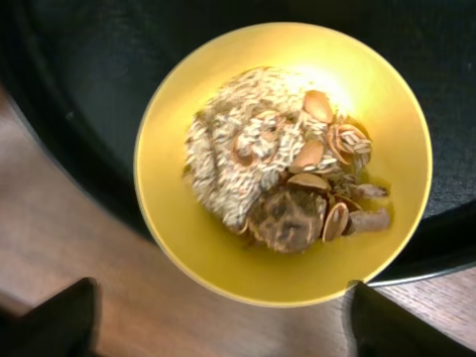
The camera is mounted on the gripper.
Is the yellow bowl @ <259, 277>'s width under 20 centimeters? yes
